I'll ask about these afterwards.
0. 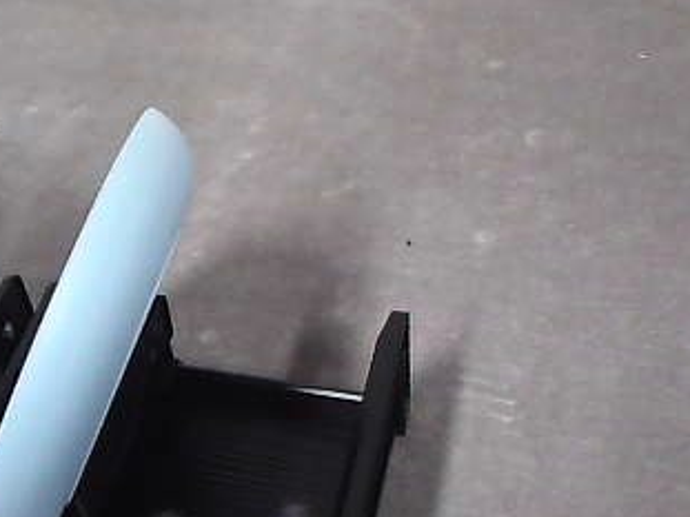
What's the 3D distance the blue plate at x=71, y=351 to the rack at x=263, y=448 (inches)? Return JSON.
{"value_in": 7.3}

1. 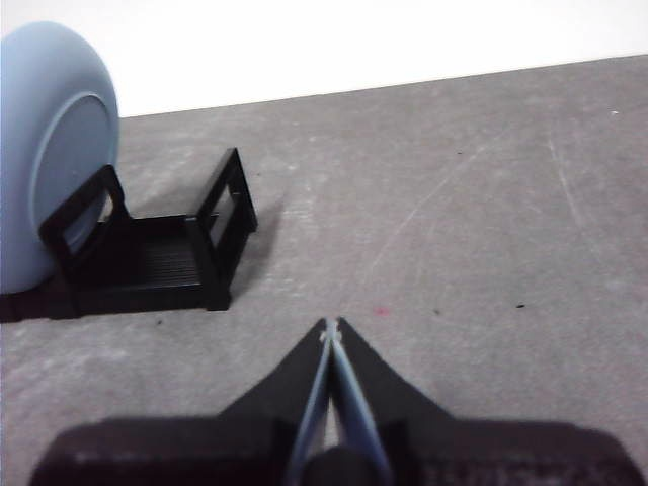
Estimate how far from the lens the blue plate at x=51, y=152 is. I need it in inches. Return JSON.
{"value_in": 11.8}

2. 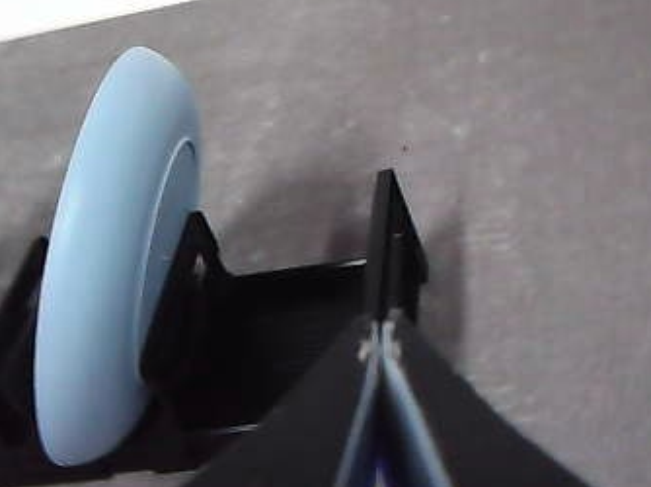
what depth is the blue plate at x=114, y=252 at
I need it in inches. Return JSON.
{"value_in": 13.8}

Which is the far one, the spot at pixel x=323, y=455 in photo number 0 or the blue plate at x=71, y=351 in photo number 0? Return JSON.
{"value": "spot at pixel x=323, y=455 in photo number 0"}

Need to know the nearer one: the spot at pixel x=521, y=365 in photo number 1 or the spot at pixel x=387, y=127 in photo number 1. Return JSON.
{"value": "spot at pixel x=521, y=365 in photo number 1"}

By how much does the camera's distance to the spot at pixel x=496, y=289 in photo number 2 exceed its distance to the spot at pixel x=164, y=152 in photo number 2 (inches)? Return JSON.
{"value_in": 3.5}

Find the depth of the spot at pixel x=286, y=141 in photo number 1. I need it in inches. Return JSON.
{"value_in": 23.5}

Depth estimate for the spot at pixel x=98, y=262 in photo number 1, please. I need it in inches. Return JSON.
{"value_in": 15.0}

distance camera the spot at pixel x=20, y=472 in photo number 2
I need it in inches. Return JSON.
{"value_in": 18.9}

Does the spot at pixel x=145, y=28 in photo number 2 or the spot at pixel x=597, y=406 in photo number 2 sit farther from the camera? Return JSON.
{"value": "spot at pixel x=145, y=28 in photo number 2"}

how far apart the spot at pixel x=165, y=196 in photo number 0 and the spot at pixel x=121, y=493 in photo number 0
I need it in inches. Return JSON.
{"value_in": 6.8}

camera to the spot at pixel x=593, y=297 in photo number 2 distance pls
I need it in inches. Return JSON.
{"value_in": 17.7}

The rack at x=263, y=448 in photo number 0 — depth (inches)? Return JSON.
{"value_in": 18.4}

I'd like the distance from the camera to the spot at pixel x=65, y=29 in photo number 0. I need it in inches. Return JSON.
{"value_in": 28.1}

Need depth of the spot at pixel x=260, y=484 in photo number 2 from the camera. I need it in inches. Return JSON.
{"value_in": 3.4}

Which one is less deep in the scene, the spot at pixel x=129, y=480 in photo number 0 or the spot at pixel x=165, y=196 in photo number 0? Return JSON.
{"value": "spot at pixel x=165, y=196 in photo number 0"}

